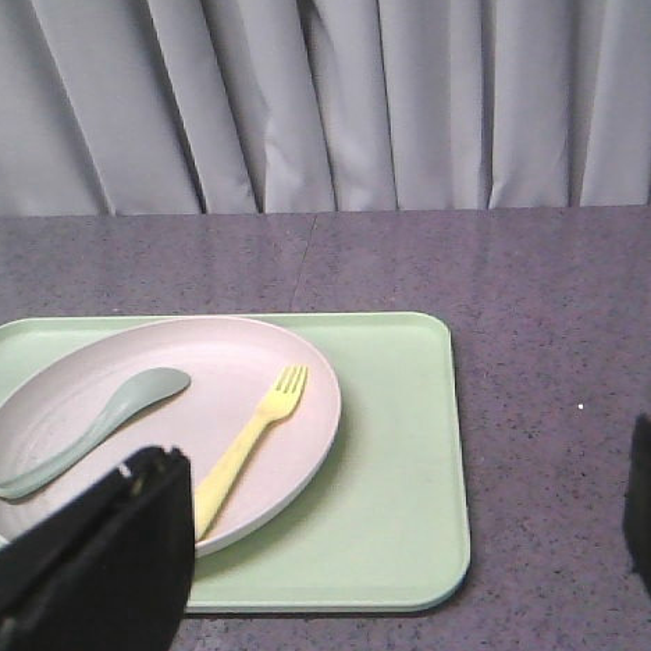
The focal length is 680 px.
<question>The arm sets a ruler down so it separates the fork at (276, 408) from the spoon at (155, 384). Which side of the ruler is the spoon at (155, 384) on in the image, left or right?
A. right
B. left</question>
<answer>B</answer>
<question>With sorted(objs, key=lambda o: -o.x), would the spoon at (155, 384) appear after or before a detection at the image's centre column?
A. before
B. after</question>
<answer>B</answer>
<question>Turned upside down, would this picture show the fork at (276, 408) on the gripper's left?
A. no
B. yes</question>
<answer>A</answer>
